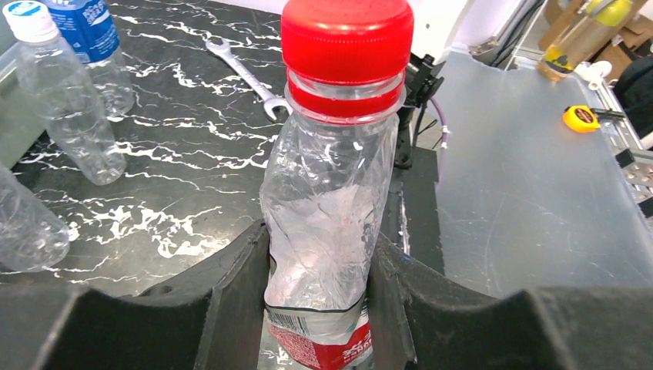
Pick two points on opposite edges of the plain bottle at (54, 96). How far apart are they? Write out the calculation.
Actual size ≈ 6.0 cm
Edge pixels: (33, 109), (89, 76)
Apparent size = √((89 - 33)² + (109 - 76)²) = 65 px
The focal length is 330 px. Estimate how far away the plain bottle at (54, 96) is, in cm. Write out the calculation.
Distance = focal length · actual size / apparent size = 330 · 6.0 / 65 = 30.5 cm
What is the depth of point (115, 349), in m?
0.043
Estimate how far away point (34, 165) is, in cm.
42.3
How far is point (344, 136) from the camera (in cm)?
8.6
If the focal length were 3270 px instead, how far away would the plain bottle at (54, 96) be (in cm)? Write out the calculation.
Distance = focal length · actual size / apparent size = 3270 · 6.0 / 65 = 301.8 cm
